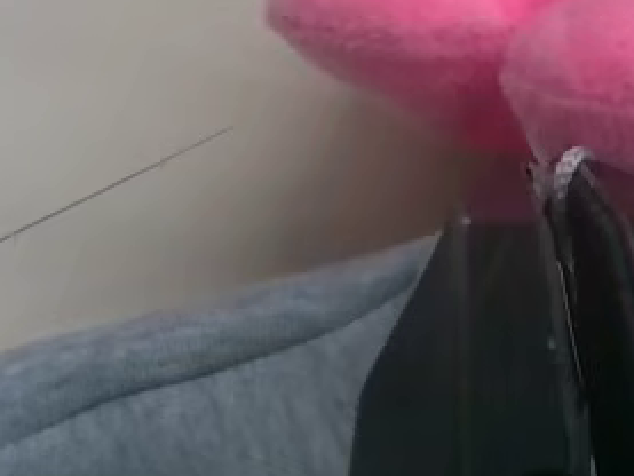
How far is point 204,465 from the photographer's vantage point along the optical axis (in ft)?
0.327

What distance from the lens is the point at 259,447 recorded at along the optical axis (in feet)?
0.320

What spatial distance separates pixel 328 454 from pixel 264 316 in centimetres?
2.0

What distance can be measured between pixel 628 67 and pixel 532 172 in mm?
16

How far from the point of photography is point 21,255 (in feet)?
0.551

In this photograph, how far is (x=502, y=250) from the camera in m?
0.073

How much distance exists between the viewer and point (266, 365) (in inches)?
4.05

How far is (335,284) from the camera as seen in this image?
0.363 ft

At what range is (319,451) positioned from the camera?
95 millimetres

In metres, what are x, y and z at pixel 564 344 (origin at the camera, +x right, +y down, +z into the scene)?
(0.018, 0.008, 0.066)

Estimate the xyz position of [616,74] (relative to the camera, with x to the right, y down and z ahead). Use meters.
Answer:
(0.032, -0.018, 0.093)

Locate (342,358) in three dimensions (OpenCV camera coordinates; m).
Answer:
(0.003, 0.013, 0.100)

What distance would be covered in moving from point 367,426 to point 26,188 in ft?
0.401

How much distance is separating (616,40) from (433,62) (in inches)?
1.03

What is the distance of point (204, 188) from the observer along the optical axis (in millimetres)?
170

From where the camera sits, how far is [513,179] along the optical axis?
3.37 inches
